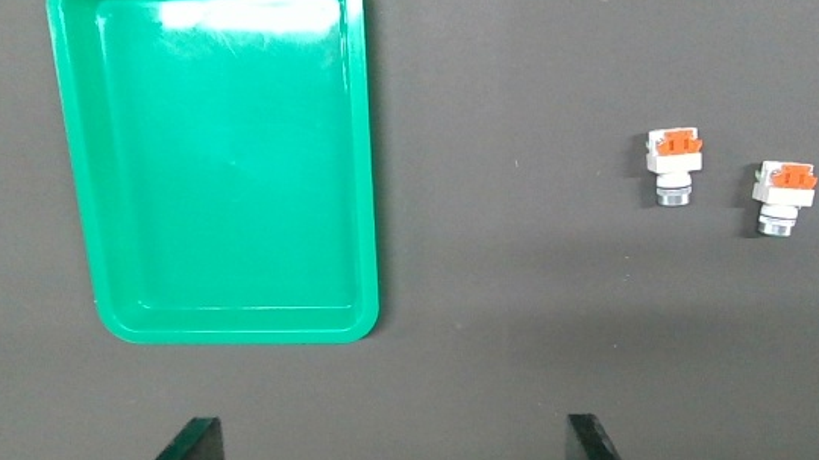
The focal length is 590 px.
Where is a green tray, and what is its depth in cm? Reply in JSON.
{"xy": [211, 73], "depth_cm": 51.4}
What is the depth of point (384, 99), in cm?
51.1
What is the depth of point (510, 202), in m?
0.53
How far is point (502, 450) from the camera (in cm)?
58.7
